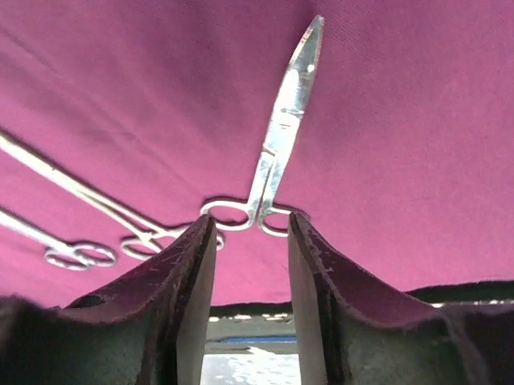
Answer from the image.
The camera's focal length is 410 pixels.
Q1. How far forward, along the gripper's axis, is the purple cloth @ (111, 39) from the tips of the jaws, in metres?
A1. 0.03 metres

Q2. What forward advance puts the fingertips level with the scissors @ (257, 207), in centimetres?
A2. 3 centimetres

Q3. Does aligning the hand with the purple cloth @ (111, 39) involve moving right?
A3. No

